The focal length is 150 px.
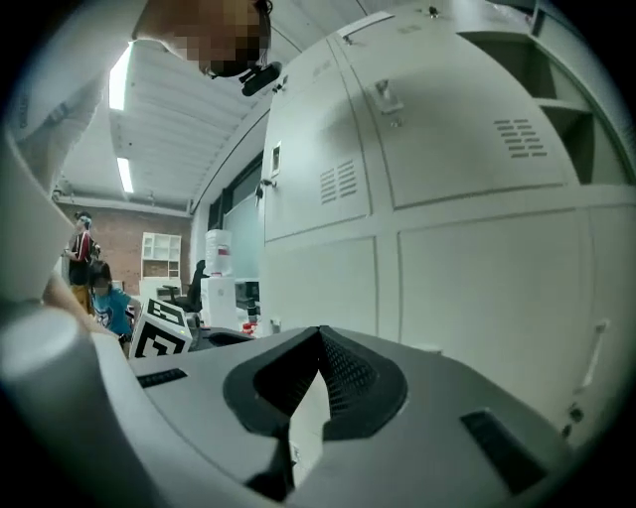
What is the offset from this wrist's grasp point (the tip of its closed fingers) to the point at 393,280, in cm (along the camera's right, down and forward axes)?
(10.4, -1.8, 7.5)

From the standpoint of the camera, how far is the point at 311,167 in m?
0.272

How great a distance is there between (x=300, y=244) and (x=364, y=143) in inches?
8.20

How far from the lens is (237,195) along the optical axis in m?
2.502

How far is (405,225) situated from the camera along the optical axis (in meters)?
0.173

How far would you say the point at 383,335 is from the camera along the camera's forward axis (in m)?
0.185

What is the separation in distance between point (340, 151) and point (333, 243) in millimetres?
165

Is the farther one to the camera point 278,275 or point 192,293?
point 192,293

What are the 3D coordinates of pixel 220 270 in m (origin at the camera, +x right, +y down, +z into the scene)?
(-0.965, 0.171, 1.324)

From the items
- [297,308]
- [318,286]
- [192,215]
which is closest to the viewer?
[318,286]

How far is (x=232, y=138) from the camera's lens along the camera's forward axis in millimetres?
1720

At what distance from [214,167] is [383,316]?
3.245 meters

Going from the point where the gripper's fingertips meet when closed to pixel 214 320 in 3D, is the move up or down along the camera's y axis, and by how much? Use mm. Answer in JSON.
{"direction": "down", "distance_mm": 588}

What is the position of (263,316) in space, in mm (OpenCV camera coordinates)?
(-138, 160, 353)

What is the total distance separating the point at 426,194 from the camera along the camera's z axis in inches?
6.13

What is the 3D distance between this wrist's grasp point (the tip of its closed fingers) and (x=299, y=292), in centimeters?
17.8

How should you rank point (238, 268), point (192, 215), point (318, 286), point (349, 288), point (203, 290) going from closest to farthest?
point (349, 288) → point (318, 286) → point (203, 290) → point (238, 268) → point (192, 215)

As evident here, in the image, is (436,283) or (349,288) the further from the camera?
(349,288)

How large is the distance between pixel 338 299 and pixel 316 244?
99mm

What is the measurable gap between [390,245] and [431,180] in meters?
0.101

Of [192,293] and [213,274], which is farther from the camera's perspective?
[192,293]

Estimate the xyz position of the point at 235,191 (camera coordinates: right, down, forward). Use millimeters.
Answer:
(-1619, -1190, 2594)

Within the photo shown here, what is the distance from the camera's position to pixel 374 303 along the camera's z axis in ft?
0.644

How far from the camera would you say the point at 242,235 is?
6.823 feet

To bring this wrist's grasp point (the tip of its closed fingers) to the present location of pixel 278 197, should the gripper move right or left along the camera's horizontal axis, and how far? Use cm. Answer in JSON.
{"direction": "left", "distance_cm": 8.4}

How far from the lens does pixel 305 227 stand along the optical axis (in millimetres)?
276

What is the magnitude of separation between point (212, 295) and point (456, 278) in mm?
1609
